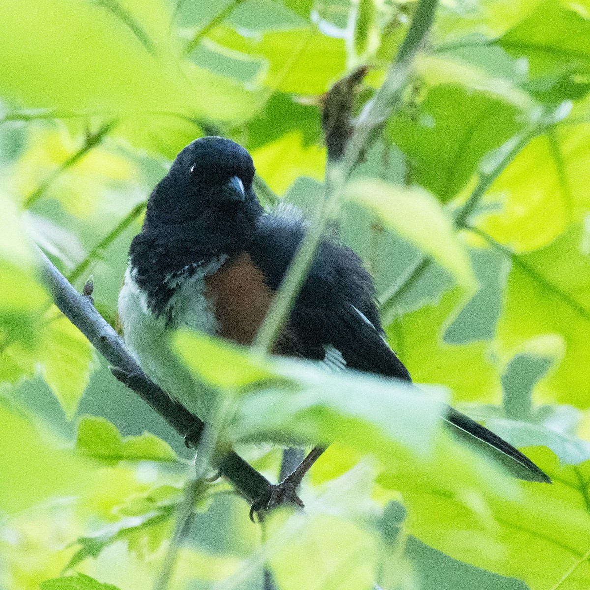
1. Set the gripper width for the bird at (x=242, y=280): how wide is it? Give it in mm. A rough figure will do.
84
